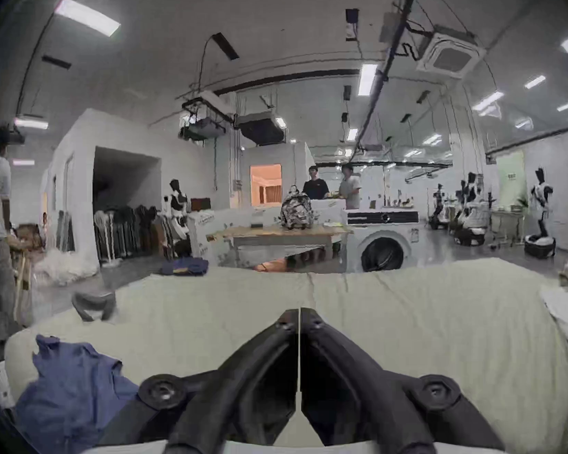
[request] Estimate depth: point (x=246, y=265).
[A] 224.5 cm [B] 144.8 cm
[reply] [A]
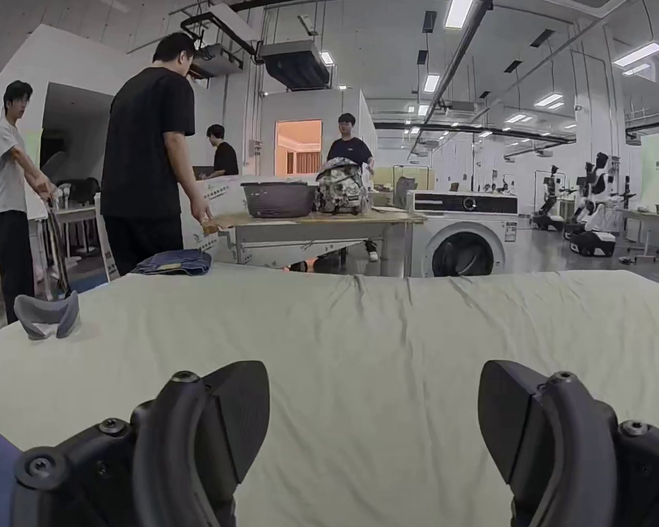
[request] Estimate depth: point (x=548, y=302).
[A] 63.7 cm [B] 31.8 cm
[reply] [A]
